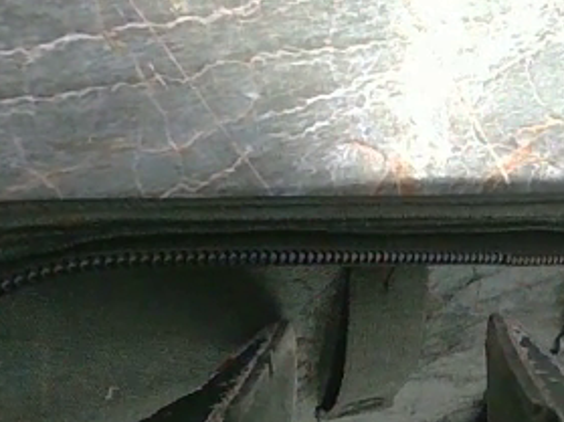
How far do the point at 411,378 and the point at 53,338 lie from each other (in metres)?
0.08

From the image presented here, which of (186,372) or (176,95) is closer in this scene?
(176,95)

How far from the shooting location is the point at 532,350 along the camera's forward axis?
0.12m

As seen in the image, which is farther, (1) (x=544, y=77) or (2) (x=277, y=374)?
(1) (x=544, y=77)

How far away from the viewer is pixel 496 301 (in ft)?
0.58

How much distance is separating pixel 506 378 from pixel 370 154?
54mm

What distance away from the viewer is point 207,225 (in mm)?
139

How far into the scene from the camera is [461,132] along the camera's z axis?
0.16 meters

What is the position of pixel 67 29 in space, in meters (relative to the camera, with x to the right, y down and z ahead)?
(-0.030, -0.026, 0.120)

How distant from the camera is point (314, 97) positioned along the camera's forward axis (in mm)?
141

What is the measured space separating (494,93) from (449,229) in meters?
0.03

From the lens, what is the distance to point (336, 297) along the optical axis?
0.523 ft

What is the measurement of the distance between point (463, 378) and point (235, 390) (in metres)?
0.09

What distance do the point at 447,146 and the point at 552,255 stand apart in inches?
1.53

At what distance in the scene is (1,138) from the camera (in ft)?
0.40

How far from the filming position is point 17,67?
0.12m

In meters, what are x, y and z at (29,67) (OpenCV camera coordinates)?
(-0.036, -0.020, 0.120)

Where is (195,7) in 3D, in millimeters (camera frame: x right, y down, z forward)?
(-13, -31, 126)

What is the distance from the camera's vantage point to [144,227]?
5.33 inches

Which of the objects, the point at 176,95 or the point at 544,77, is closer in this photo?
the point at 176,95

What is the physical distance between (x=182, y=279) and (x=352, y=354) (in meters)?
0.04
